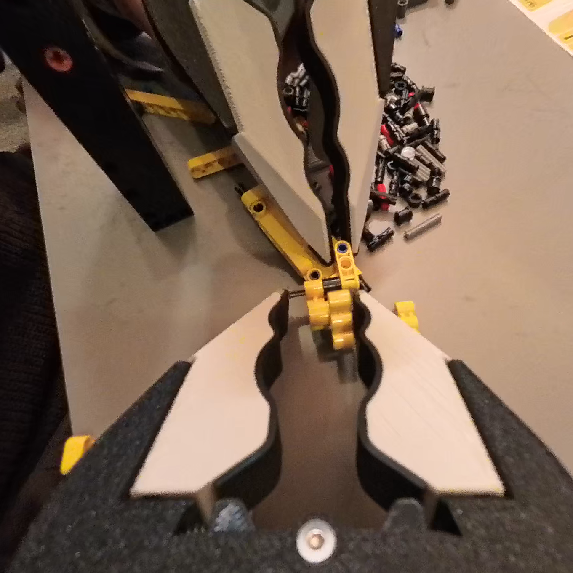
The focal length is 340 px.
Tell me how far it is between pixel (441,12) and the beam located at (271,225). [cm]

Approximately 22.3 centimetres.

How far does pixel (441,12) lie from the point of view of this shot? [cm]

Approximately 26.2 centimetres.

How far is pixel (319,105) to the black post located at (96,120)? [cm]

Approximately 9.3 centimetres.

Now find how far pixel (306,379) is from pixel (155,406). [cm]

Approximately 8.4 centimetres.

